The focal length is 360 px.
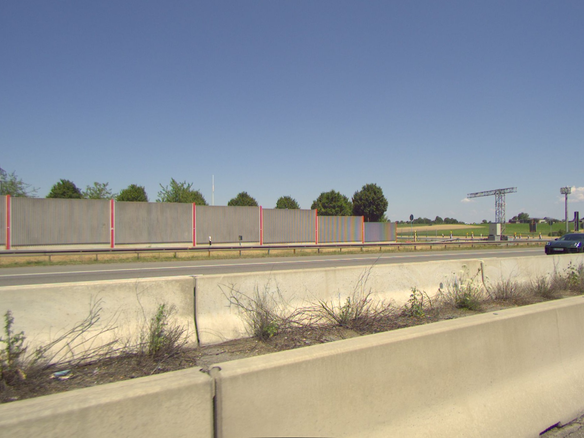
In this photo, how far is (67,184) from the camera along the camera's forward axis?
66.9 metres

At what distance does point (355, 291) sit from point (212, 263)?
1146cm

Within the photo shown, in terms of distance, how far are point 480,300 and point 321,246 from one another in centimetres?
2447

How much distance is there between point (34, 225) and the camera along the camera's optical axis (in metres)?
24.0

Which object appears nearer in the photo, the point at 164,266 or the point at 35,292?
the point at 35,292

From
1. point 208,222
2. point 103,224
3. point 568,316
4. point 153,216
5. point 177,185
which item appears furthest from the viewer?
point 177,185

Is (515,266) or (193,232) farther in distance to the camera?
(193,232)

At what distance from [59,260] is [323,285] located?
16.8m

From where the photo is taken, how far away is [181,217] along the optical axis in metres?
28.9

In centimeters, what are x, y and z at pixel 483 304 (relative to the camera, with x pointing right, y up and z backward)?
(347, -149, -650)

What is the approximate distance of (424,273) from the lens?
662cm

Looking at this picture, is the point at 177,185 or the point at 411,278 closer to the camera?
the point at 411,278

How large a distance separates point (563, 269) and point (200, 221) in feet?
83.2

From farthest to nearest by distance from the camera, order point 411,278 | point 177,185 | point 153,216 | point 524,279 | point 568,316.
point 177,185, point 153,216, point 524,279, point 411,278, point 568,316

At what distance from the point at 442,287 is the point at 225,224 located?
25.4 m

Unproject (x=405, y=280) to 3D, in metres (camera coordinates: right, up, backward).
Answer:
(2.02, -1.05, -6.37)

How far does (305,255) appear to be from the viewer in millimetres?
21461

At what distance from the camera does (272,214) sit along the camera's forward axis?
109 feet

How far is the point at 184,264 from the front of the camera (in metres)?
15.7

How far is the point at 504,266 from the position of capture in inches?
314

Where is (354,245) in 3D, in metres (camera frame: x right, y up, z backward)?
(5.71, -2.33, -32.93)

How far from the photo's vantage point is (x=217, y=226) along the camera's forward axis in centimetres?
3040

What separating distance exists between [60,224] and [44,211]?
123cm
